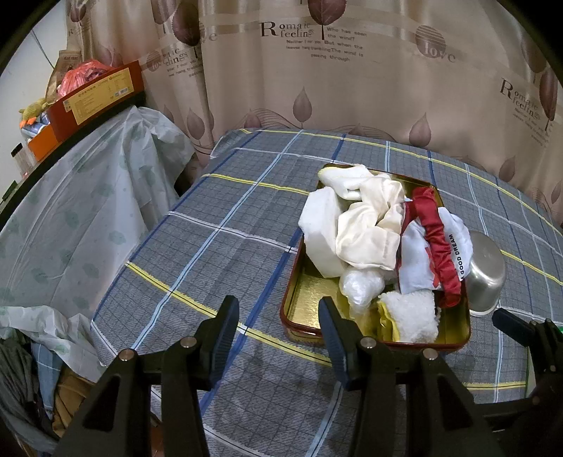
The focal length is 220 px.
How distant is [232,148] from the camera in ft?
1.500

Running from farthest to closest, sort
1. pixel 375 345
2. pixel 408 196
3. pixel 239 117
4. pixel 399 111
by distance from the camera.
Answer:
pixel 239 117, pixel 399 111, pixel 408 196, pixel 375 345

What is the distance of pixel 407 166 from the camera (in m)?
0.358

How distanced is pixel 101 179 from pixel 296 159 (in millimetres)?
582

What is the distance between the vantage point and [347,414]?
13.4cm

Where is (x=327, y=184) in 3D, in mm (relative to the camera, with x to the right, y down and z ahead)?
(56, -65, 232)

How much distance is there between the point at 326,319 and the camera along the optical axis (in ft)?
0.331

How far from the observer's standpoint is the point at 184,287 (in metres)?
0.233

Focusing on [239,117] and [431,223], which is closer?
[431,223]

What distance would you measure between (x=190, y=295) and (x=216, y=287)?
0.032 meters

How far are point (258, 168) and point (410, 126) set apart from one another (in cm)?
35.7

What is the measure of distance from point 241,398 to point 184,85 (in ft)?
1.912

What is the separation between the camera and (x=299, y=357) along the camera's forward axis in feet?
0.579

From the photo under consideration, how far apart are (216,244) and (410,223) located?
227 millimetres

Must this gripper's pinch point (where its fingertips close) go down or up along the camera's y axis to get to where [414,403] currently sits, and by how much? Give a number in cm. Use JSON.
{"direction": "down", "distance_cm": 2.4}

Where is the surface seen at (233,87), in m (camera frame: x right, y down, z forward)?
(-0.105, -0.369, 0.410)

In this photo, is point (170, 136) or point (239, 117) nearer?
point (239, 117)

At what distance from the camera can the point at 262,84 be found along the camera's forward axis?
0.429m

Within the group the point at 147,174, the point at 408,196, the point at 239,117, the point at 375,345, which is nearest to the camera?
the point at 375,345

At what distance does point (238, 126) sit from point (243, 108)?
0.054 meters

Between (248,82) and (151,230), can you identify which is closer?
(151,230)

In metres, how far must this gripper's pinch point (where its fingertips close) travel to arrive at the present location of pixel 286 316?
0.037

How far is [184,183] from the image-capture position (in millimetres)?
826

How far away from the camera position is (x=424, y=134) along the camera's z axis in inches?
14.16

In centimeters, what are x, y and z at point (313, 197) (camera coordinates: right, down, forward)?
(3.7, -4.6, 21.8)

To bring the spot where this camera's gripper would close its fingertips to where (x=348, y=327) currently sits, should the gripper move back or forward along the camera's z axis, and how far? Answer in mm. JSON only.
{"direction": "back", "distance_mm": 44}

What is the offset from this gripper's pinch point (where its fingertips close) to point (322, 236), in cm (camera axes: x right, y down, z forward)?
(3.9, -4.0, 5.2)
